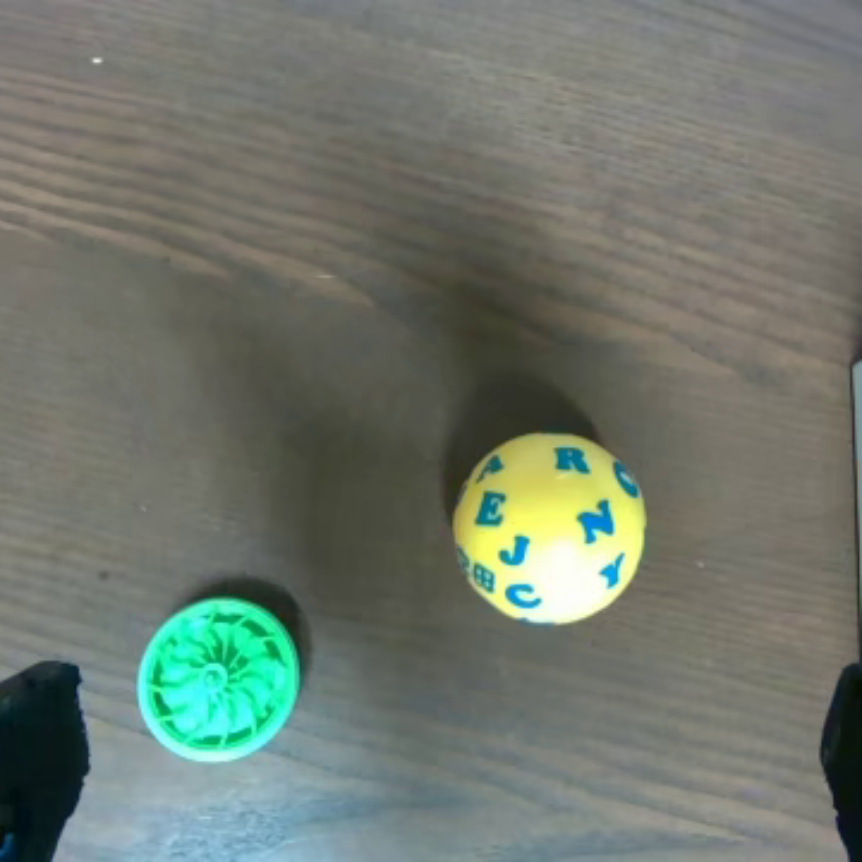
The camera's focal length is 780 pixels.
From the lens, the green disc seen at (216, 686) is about 25.3 centimetres away.
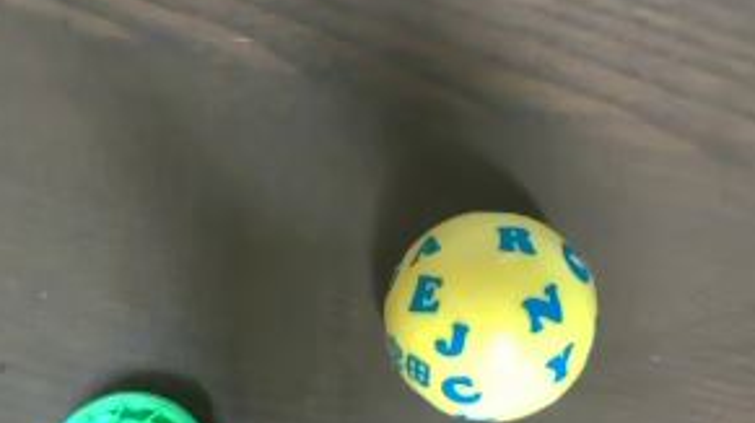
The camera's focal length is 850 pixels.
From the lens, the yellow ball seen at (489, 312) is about 23.7 centimetres away.
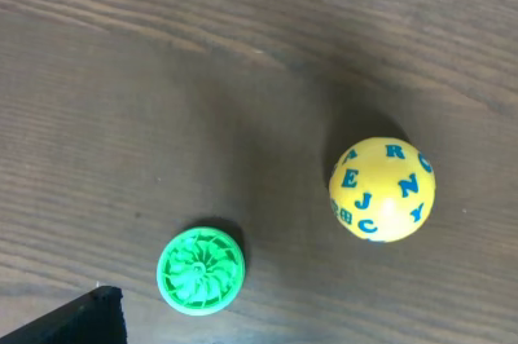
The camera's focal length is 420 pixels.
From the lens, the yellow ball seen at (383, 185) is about 23.7 centimetres away.
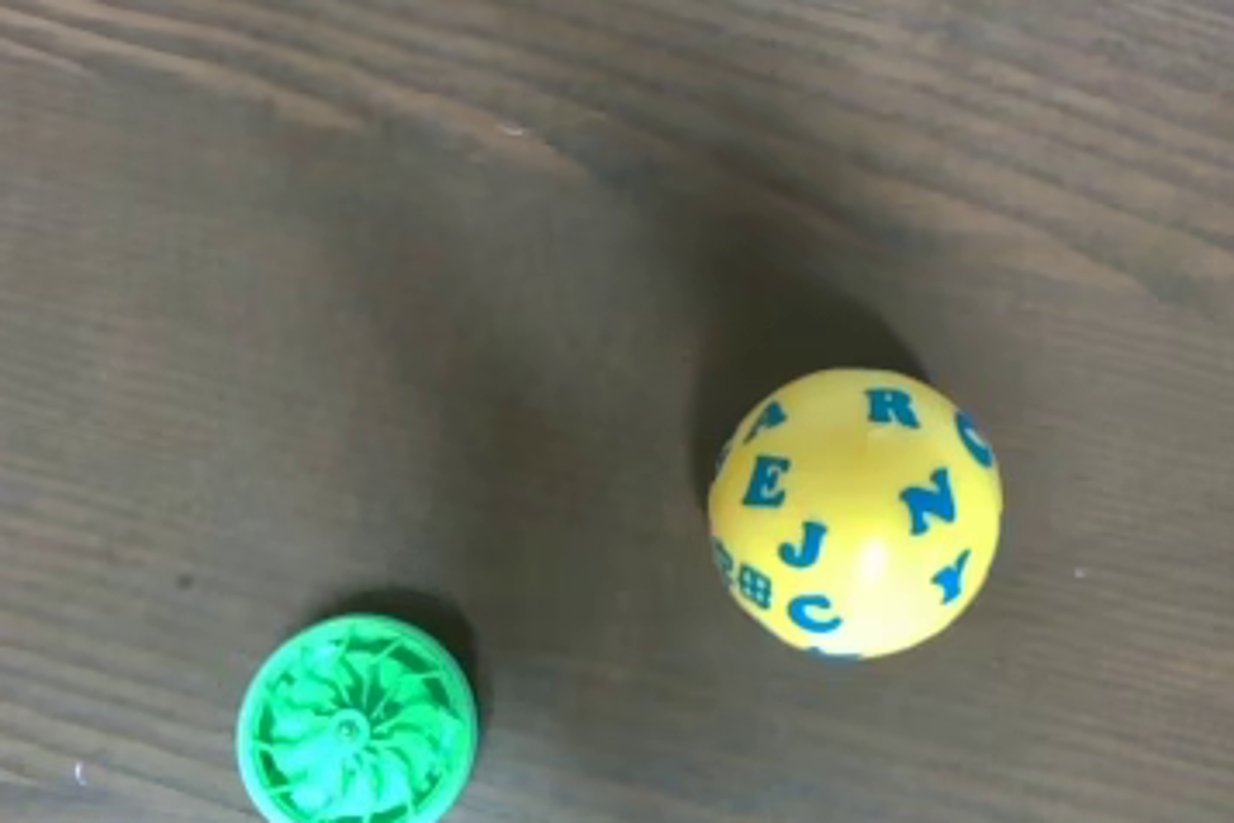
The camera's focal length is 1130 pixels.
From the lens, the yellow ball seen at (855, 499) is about 22.8 centimetres away.
